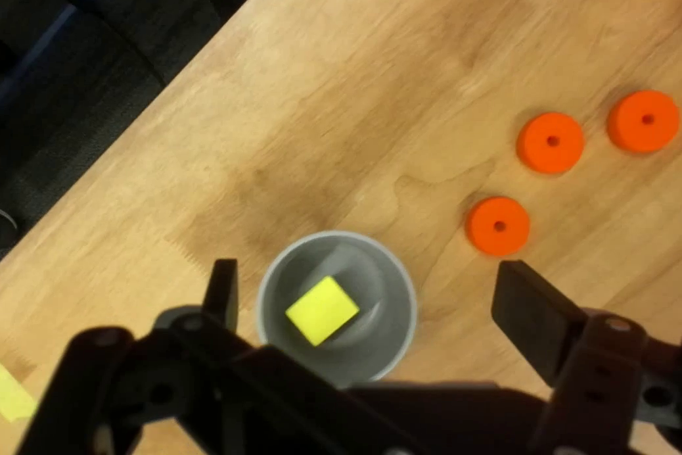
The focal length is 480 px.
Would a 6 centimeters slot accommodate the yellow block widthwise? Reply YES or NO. YES
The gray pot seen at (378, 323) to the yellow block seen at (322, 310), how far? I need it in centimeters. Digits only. 4.0
